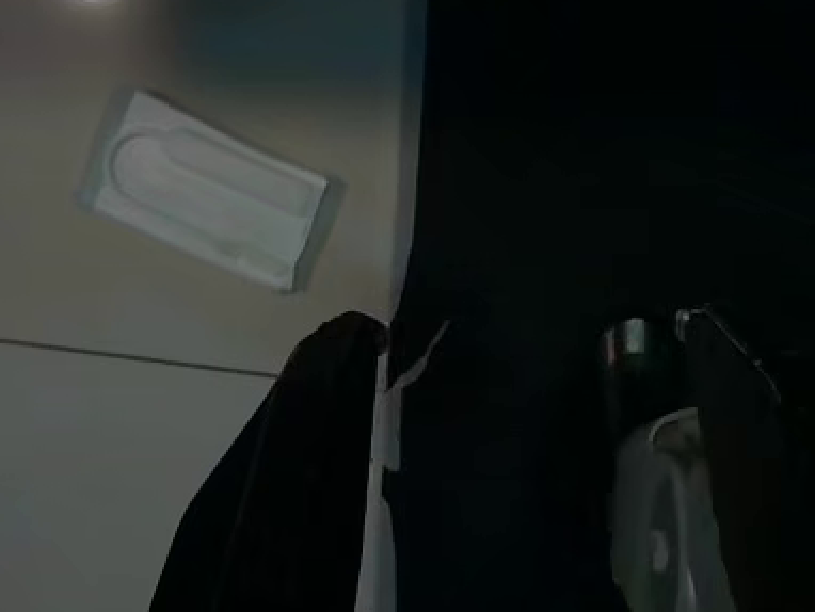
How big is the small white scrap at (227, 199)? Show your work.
Physical size: about 18.8 cm
Edge pixels: (96, 142), (307, 234)
Size in the image = sqrt((307 - 96)^2 + (234 - 142)^2) = 230 px
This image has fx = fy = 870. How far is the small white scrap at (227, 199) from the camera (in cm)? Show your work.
Depth = focal length * physical size / size in the image = 870 * 18.8 / 230 = 71.1 cm
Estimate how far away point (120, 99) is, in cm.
69.0
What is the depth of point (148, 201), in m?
0.697
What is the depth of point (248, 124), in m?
0.680
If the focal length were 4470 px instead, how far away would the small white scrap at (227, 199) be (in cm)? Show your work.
Depth = focal length * physical size / size in the image = 4470 * 18.8 / 230 = 365.4 cm
